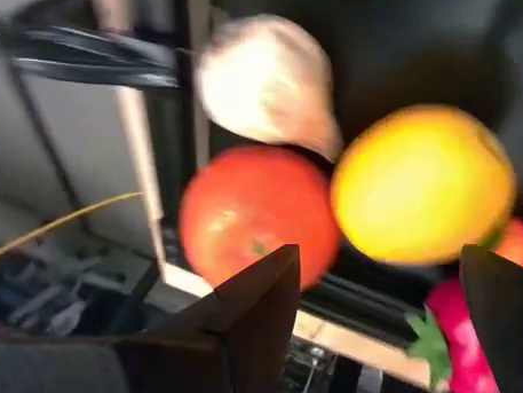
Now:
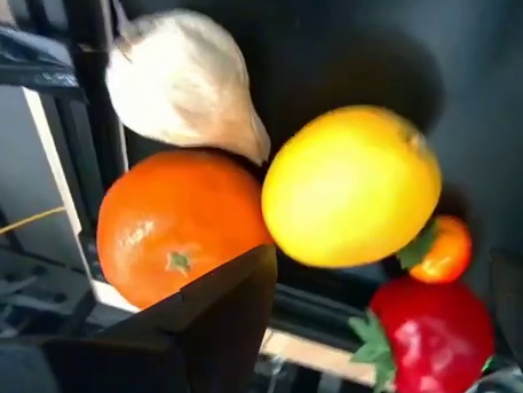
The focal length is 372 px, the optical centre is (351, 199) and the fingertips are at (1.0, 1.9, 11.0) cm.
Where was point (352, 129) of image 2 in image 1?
[427, 131]
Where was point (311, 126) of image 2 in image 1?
[386, 126]
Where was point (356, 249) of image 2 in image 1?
[423, 246]
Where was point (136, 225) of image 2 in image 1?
[219, 214]
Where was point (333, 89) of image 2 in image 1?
[406, 89]
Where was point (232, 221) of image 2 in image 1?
[307, 215]
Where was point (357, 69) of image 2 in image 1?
[431, 70]
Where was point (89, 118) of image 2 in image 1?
[177, 113]
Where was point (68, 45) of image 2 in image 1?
[167, 48]
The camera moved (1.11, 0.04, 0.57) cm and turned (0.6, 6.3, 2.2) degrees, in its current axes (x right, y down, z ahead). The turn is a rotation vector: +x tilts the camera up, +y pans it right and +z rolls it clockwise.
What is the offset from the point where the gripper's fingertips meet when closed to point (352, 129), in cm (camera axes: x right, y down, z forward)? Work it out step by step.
In image 1: (427, 131)
Lens distortion: small
Corrected for the turn = (427, 131) rotated by (-0.6, -6.3, -2.2) degrees = (383, 134)
Disparity in x = 383 - 352 = 31 px
Pixels from centre = 383 - 351 = 32 px
Depth = (focal length · move right - pixels from centre · move ahead) / disparity = (372 · 1.11 - 32 · 0.57) / 31 = (412.92 - 18.24) / 31 = 394.68 / 31 = 12.7 cm
Right of the camera = (x - centre x) · depth / focal length = (352 - 351) · 12.7 / 372 = 0.0 cm
Down from the camera = (y - centre y) · depth / focal length = (129 - 199) · 12.7 / 372 = -2.4 cm
Offset = (right, down, depth) - fingertips = (0.0, -2.4, 12.7) - (1.0, 1.9, 11.0) = (-1.0, -4.3, 1.7) cm
Would the fingertips close on that exact spot? no
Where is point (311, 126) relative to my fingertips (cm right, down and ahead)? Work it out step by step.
In image 1: (386, 126)
Lens distortion: small
Corrected for the turn = (386, 126) rotated by (-0.6, -6.3, -2.2) degrees = (342, 130)
Disparity in x = 342 - 311 = 31 px
Pixels from centre = 342 - 351 = -9 px
Depth = (focal length · move right - pixels from centre · move ahead) / disparity = (372 · 1.11 - (-9) · 0.57) / 31 = (412.92 - (-5.13)) / 31 = 418.05 / 31 = 13.5 cm
Right of the camera = (x - centre x) · depth / focal length = (311 - 351) · 13.5 / 372 = -1.5 cm
Down from the camera = (y - centre y) · depth / focal length = (126 - 199) · 13.5 / 372 = -2.6 cm
Offset = (right, down, depth) - fingertips = (-1.5, -2.6, 13.5) - (1.0, 1.9, 11.0) = (-2.5, -4.5, 2.5) cm
Would the fingertips close on that exact spot? no
